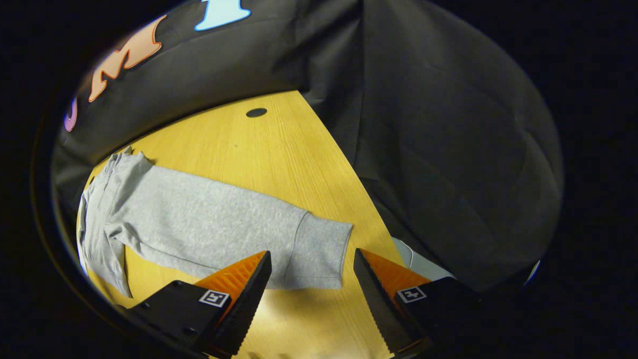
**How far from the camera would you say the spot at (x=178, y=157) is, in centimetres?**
30.2 cm

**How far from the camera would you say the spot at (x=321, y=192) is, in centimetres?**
25.3 cm

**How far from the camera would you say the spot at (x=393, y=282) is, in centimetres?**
8.0 cm

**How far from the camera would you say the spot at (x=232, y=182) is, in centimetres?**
25.9 cm

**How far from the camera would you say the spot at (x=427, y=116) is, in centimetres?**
45.9 cm

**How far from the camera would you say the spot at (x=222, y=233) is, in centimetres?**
18.7 cm

